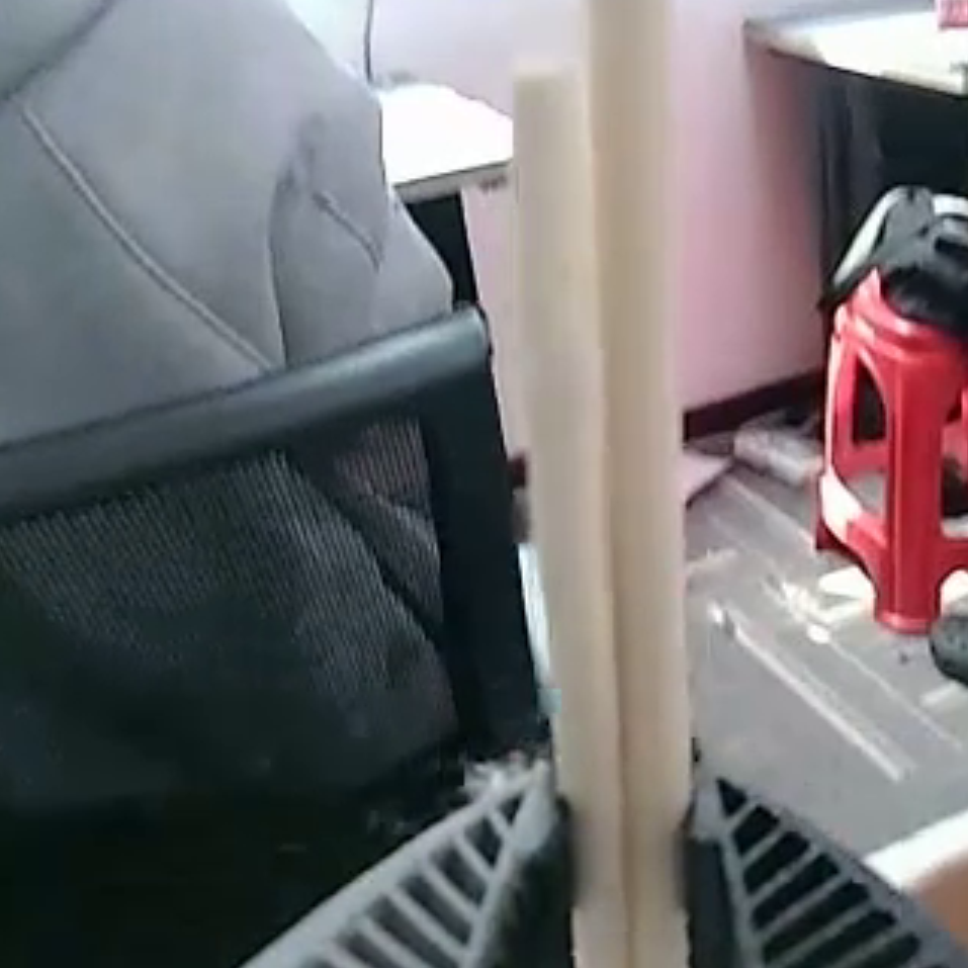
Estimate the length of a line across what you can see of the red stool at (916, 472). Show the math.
True size ≈ 41.9 cm
Endpoints: (916, 323), (916, 632)
Size in pixels = 632 − 323 = 309 px
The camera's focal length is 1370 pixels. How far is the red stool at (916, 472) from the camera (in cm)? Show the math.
Distance = focal length × true size ÷ size in pixels = 1370 × 41.9 ÷ 309 = 185.8 cm
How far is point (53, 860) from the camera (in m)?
0.677
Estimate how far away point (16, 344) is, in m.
0.589
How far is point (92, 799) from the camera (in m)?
0.630
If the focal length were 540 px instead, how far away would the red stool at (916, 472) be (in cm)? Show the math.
Distance = focal length × true size ÷ size in pixels = 540 × 41.9 ÷ 309 = 73.2 cm
